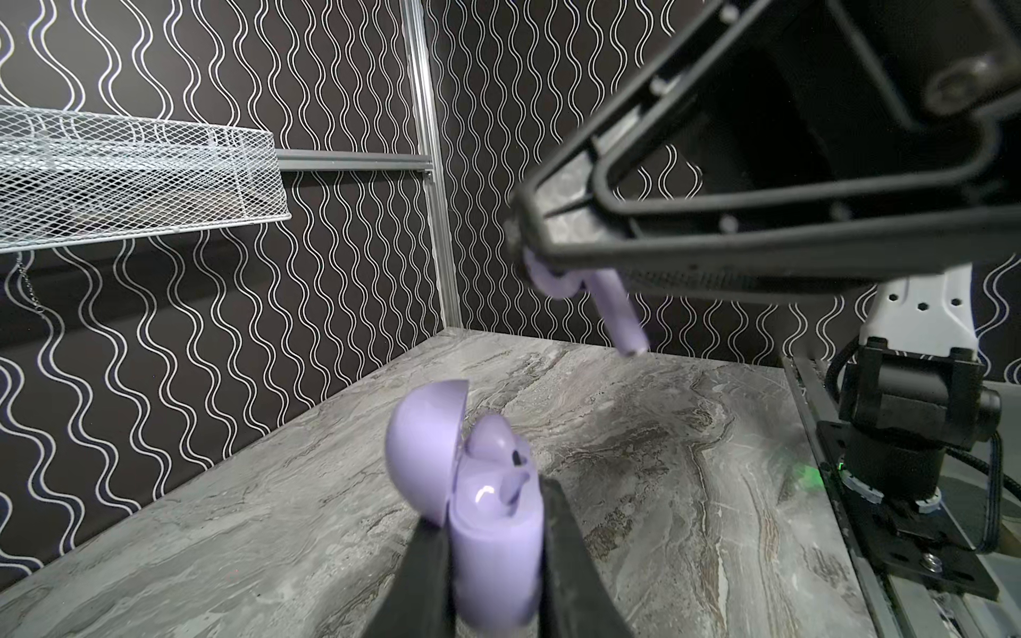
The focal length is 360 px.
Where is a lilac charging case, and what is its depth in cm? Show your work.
Pixel: (469, 486)
Edges: (435, 524), (537, 473)
Size in pixels = √((537 - 435)² + (524 - 473)²) = 114 px
Real size ≈ 2.2 cm
Distance from the camera = focal length · real size / size in pixels = 360 · 2.2 / 114 = 6.9 cm
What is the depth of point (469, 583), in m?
0.063
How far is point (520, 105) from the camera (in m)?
0.752
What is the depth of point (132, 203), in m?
0.352
